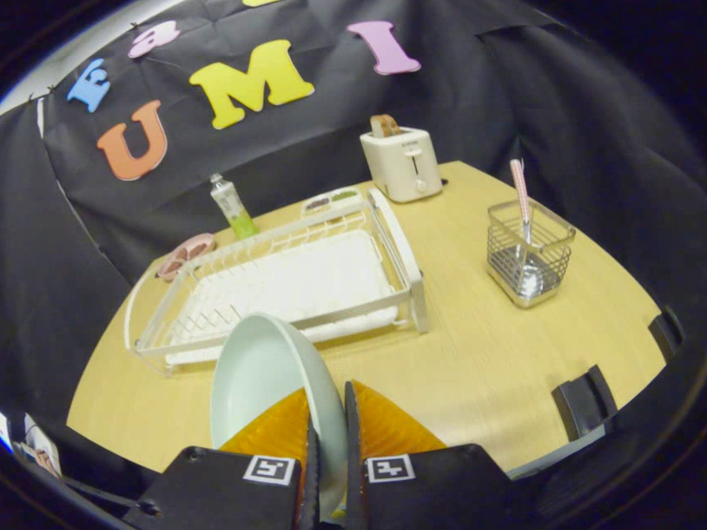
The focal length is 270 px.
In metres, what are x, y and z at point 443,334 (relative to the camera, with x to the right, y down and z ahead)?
(0.106, 0.091, 0.288)

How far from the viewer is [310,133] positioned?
0.74 meters

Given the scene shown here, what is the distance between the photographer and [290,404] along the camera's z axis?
11.0 cm

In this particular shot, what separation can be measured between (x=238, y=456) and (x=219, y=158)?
924 millimetres

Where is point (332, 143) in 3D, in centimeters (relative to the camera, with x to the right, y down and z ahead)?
(-6.0, -45.2, 77.2)

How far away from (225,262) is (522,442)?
25.52 inches

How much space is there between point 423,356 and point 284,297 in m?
0.23

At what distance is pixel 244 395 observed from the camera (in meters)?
0.20

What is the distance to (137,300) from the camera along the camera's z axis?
58.5 cm

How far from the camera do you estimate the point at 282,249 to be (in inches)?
20.91

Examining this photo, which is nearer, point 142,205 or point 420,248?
point 420,248

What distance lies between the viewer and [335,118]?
28.44 inches

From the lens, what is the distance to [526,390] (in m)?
0.19

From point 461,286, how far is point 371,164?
18.10 inches

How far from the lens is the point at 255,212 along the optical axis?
34.25 inches

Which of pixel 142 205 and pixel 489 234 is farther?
pixel 142 205

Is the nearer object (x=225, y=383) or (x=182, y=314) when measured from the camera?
(x=225, y=383)
